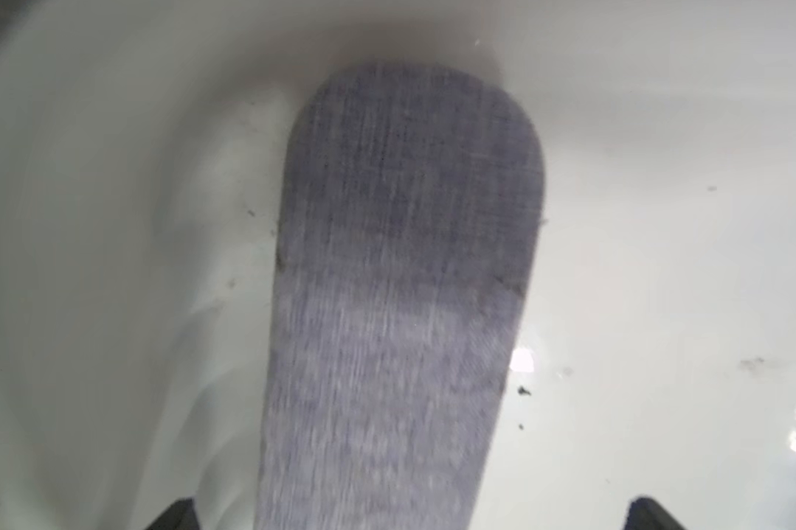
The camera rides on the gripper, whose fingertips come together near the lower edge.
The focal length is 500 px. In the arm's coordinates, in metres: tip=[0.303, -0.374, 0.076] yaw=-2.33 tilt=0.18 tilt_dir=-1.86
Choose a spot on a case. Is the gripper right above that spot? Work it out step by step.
Case: pixel (399, 345)
Going straight down, the gripper lands at: (384, 433)
Gap right in the image: about 0.004 m
Gap up in the image: about 0.023 m
Image right, in the arm's axes = (cos(yaw), sin(yaw)) = (cos(-2.33), sin(-2.33)) = (-0.688, -0.725)
Image up, in the arm's axes = (-sin(yaw), cos(yaw)) = (0.725, -0.688)
Move = gap right * image right + gap up * image up = 0.004 * (-0.688, -0.725) + 0.023 * (0.725, -0.688) = (0.014, -0.019) m
New position = tip + move = (0.303, -0.374) + (0.014, -0.019) = (0.317, -0.393) m
Length of the move = sqrt(0.014^2 + (-0.019)^2) = 0.024 m
Lined up (within 0.02 m)? 0.024 >= 0.02, so no
